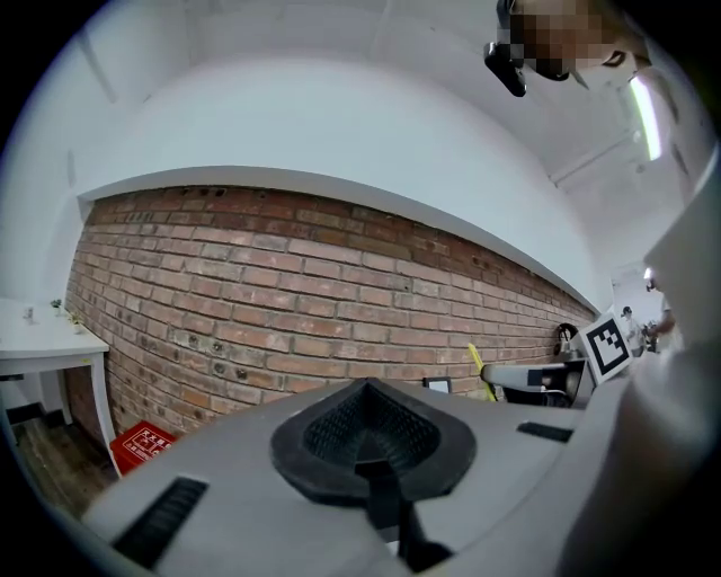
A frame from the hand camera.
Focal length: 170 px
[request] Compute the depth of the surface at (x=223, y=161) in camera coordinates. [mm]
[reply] about 350 millimetres
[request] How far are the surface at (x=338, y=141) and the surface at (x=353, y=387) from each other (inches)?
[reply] about 25.5 inches
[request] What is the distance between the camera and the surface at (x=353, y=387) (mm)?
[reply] about 98 millimetres
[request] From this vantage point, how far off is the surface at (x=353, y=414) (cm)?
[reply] about 8.7 centimetres
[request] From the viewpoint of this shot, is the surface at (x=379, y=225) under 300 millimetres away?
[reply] no
